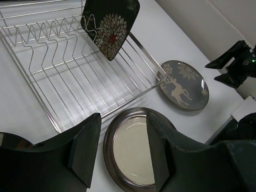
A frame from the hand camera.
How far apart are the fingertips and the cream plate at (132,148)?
28.0 cm
